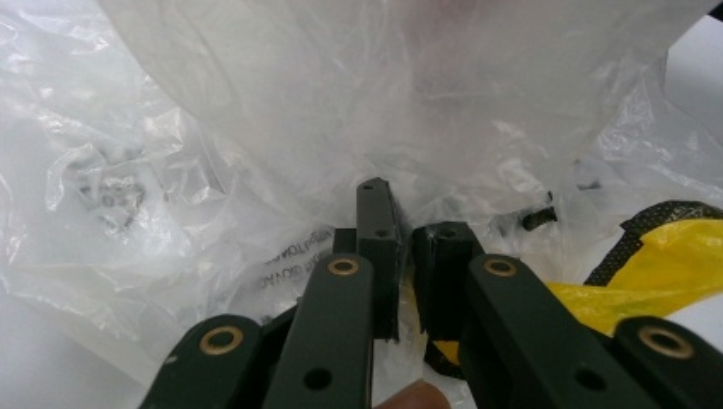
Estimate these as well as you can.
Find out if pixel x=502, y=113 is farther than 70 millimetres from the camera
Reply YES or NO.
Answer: YES.
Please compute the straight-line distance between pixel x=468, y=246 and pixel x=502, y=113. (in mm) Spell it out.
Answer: Forty-four millimetres.
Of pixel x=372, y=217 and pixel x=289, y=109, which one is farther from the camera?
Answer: Pixel x=289, y=109.
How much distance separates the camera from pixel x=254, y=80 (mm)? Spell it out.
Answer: One hundred seventeen millimetres.
